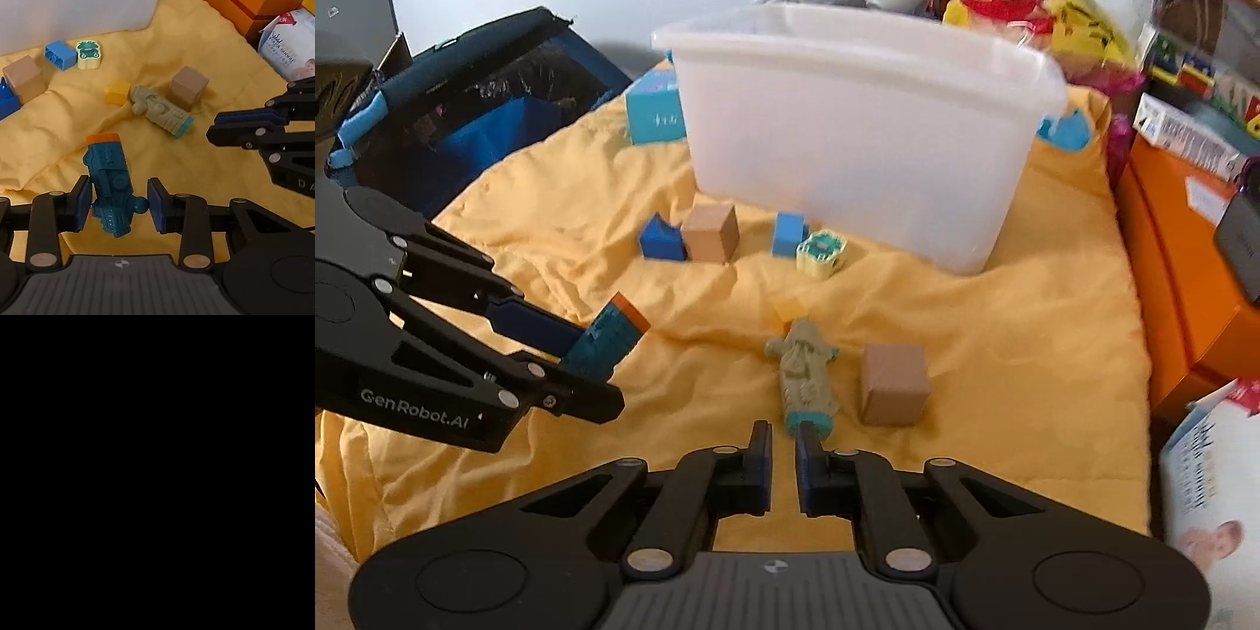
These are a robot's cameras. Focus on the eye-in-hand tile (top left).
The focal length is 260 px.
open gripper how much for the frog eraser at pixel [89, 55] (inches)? Around 1.0 inches.
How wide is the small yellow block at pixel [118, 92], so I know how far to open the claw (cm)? Around 2.2 centimetres.
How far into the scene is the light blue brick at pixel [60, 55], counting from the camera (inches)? Around 10.1 inches.
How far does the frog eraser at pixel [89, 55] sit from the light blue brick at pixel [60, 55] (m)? Around 0.030 metres.
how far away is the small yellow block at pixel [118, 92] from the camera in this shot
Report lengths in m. Around 0.238 metres.
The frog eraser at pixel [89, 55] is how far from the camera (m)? Around 0.263 metres.
